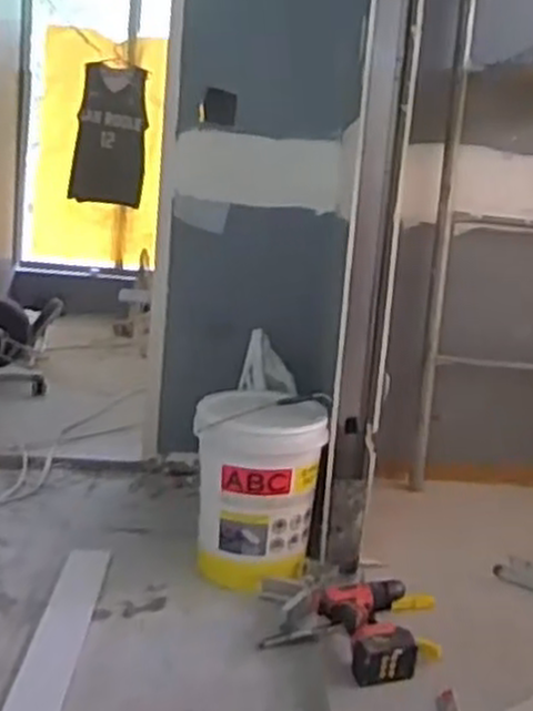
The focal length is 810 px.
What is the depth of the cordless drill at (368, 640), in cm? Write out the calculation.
Edges: (368, 581), (368, 687)
Real size ≈ 20.3 cm
Size in the image = 687 - 581 = 106 px
Depth = focal length × real size / size in the image = 810 × 20.3 / 106 = 155.1 cm
